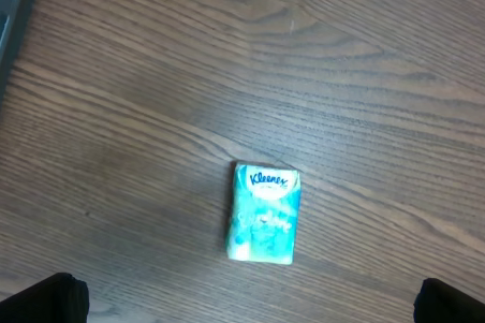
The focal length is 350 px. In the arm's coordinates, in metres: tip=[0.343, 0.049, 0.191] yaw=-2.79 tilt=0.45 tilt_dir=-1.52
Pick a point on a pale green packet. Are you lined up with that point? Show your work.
Pale green packet: at (262, 233)
Spot straight below the gripper: (213, 204)
Error right in the image ≈ 0.035 m
Error up in the image ≈ -0.019 m
Image right, in the arm's axes = (cos(yaw), sin(yaw)) = (cos(-2.79), sin(-2.79)) = (-0.939, -0.344)
Image up, in the arm's axes = (-sin(yaw), cos(yaw)) = (0.344, -0.939)
Move = error right · image right + error up · image up = 0.035 · (-0.939, -0.344) + (-0.019) · (0.344, -0.939) = (-0.039, 0.006) m
Goal = tip + move = (0.343, 0.049) + (-0.039, 0.006) = (0.304, 0.055) m
Length of the move = √((-0.039)² + 0.006²) = 0.039 m
Lined up (within 0.02 m)? 0.039 ≥ 0.02, so no
